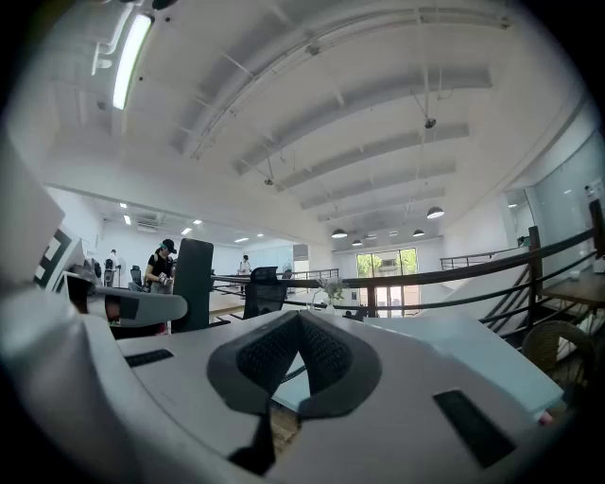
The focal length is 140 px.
* **camera depth of point [186, 154]:** 2.36 meters
* **camera depth of point [208, 267]:** 0.17 meters
* **camera depth of point [422, 181]:** 3.59 meters
* **camera depth of point [243, 126]:** 2.22 meters
* **camera depth of point [360, 254]:** 6.53 meters
* **camera depth of point [193, 212]:** 2.84 meters
* **viewer distance to point [266, 189]:** 4.37 meters
